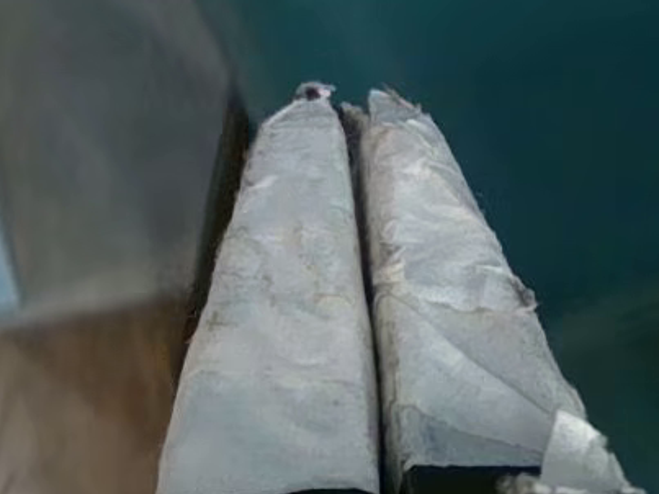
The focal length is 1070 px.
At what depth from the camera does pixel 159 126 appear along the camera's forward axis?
1.07 m

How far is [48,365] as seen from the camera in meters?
0.92

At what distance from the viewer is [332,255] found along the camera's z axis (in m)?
0.11

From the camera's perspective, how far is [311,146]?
0.413 feet

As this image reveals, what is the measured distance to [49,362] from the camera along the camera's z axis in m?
0.92

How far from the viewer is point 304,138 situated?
0.13 metres

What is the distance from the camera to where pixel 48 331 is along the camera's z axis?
0.94 metres

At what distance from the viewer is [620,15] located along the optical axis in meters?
0.35
